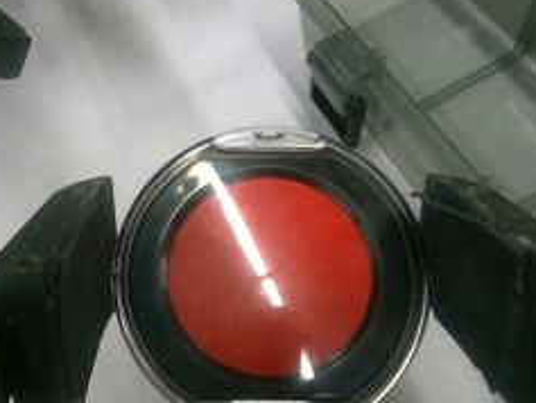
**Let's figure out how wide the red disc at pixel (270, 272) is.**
Around 4 cm, I'd say.

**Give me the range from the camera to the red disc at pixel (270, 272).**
9 cm from the camera.

